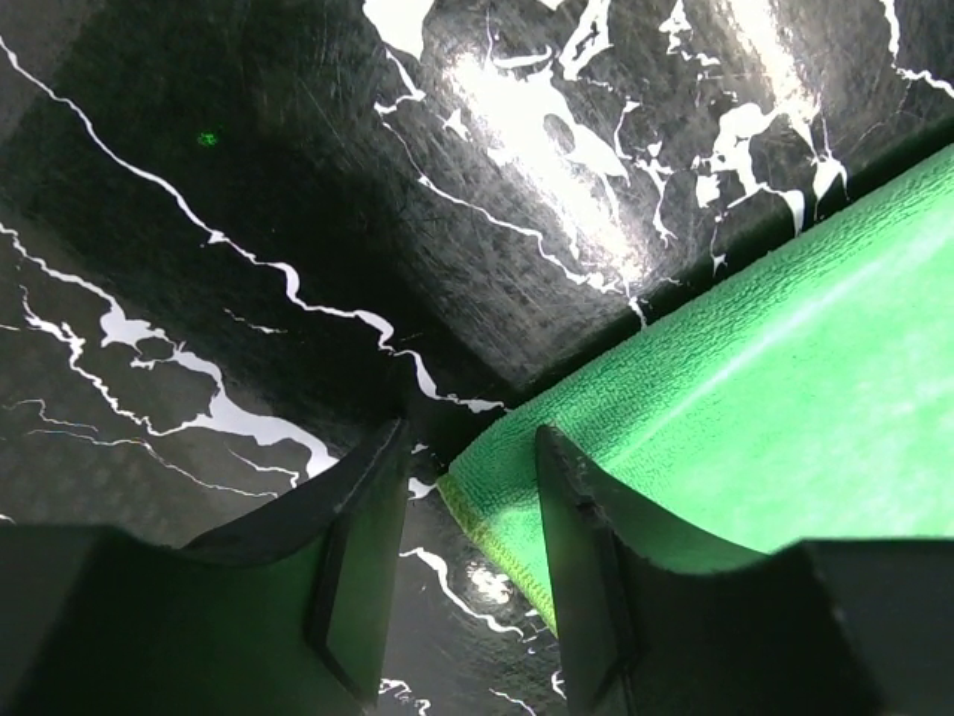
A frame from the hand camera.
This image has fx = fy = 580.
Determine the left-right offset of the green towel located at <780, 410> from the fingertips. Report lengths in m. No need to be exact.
0.09 right
